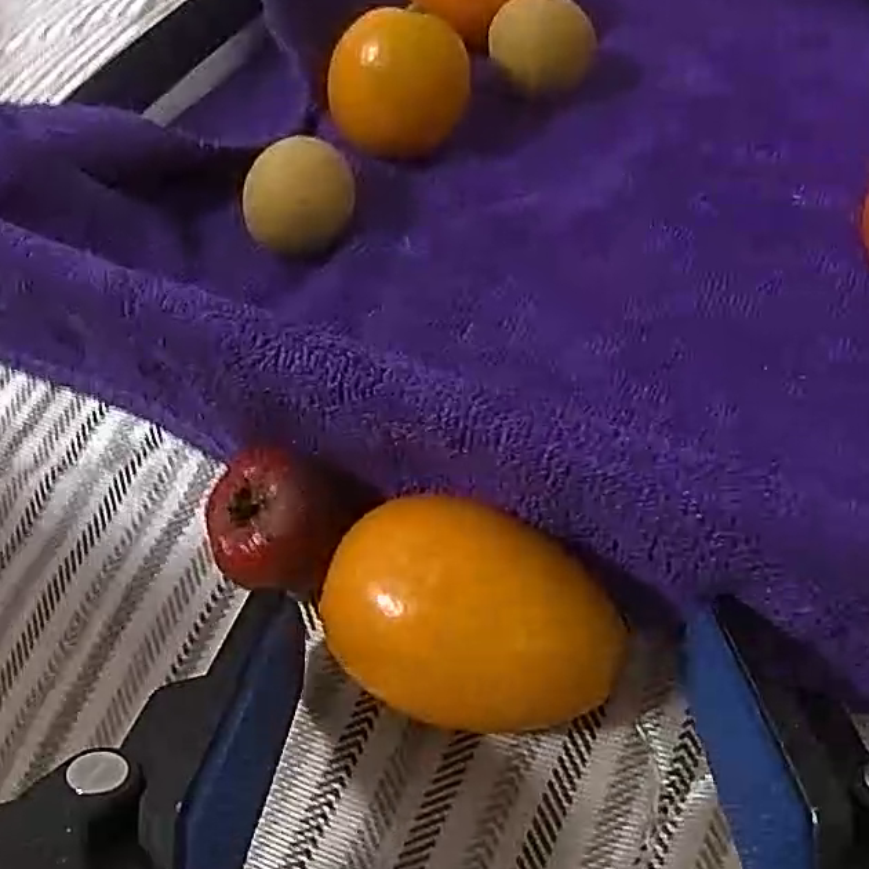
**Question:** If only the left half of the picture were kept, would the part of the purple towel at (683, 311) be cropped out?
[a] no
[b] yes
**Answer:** b

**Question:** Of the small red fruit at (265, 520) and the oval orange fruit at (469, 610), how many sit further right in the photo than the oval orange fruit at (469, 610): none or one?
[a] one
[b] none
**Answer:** b

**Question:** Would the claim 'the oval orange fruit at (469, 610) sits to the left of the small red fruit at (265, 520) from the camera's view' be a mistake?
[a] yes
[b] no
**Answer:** a

